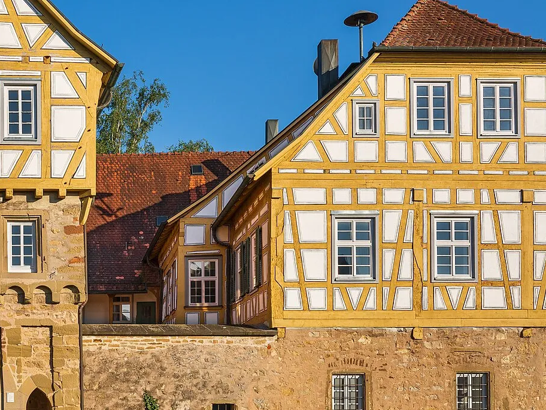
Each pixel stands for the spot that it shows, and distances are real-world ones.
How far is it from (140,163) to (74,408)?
15.1 meters

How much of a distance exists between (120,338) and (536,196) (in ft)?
29.5

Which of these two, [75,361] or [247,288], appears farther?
[247,288]

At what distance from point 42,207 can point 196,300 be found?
7.60m

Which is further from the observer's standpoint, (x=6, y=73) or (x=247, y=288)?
(x=247, y=288)

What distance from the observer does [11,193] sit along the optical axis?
20.5 meters

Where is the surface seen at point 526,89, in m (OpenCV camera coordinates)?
(5.26, -2.42, 22.15)

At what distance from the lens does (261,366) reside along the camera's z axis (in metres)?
20.9

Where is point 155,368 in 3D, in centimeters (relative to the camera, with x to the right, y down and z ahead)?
(-234, 324, 2073)

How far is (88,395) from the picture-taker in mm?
20637

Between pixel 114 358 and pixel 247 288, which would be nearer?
pixel 114 358

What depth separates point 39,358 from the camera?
67.4 feet

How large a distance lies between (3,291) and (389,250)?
7808 mm

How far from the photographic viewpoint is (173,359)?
2080cm

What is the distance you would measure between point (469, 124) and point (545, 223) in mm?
2535

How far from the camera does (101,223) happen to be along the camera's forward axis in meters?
32.5

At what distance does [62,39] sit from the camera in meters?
21.0

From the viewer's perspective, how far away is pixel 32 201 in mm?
20652

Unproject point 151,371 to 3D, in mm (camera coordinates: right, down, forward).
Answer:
(-2405, 3288, 20713)

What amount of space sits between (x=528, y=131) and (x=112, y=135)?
26843 mm

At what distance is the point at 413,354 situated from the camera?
2135cm
